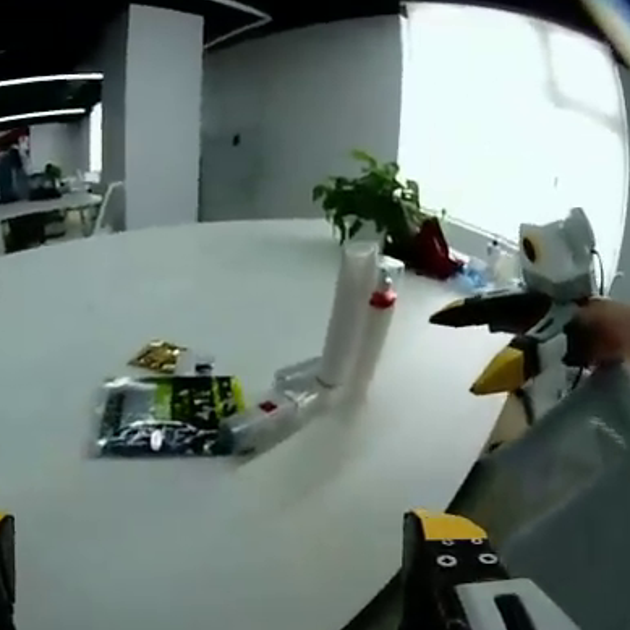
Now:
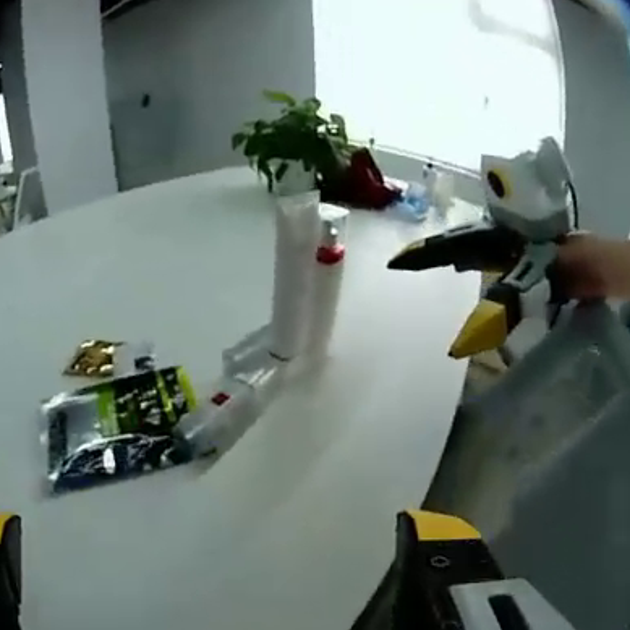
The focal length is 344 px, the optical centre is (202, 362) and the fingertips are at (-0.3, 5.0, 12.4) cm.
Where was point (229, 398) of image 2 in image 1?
[276, 408]
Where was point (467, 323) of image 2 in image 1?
[489, 365]
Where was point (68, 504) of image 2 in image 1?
[113, 468]
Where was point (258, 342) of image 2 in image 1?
[307, 369]
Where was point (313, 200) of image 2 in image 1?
[375, 248]
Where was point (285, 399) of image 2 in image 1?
[324, 420]
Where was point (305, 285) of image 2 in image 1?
[356, 323]
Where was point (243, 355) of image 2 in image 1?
[293, 377]
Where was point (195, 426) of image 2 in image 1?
[241, 424]
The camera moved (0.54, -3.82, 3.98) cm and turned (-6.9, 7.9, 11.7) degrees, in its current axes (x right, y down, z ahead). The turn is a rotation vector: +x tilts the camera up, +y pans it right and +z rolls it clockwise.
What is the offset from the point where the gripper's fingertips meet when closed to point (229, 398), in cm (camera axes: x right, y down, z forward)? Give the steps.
In image 1: (276, 408)
Lens distortion: small
Corrected for the turn = (276, 408) rotated by (6.9, -7.9, -11.7) degrees = (231, 355)
Parallax in y = 355 − 398 = -43 px
Pixels from centre = 355 − 362 = -7 px
Depth = (focal length × move down − pixels from centre × move ahead) / parallax = (344 × (-3.82) − (-7) × 3.98) / (-43) = (-1314.08 − (-27.86)) / (-43) = -1286.22 / (-43) = 29.9 cm
Right of the camera = (x − centre x) × depth / focal length = (229 − 202) × 29.9 / 344 = 2.3 cm
Down from the camera = (y − centre y) × depth / focal length = (398 − 362) × 29.9 / 344 = 3.1 cm
From the fingertips = (right, down, depth) − fingertips = (2.3, 3.1, 29.9) − (-0.3, 5.0, 12.4) = (2.6, -1.9, 17.5) cm
Between the fingers? no
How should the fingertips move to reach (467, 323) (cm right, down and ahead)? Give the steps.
In image 1: (489, 365)
Lens distortion: too large to triangulate
Depth ≈ 17.5 cm
Right of the camera ≈ 17.3 cm
Down from the camera ≈ -2.6 cm
From the fingertips = (right, down, depth) − fingertips = (17.3, -2.6, 17.5) − (-0.3, 5.0, 12.4) = (17.6, -7.6, 5.1) cm
Between the fingers? no
